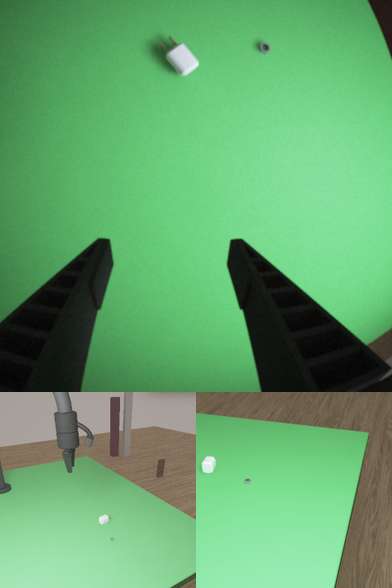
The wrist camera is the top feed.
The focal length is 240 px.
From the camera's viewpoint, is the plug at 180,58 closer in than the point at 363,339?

yes

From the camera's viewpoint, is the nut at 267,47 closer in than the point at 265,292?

no

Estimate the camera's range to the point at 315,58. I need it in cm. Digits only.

26.0

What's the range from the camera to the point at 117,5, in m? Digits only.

0.219

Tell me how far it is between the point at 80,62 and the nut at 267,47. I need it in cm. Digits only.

22.9

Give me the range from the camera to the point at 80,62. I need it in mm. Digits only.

242

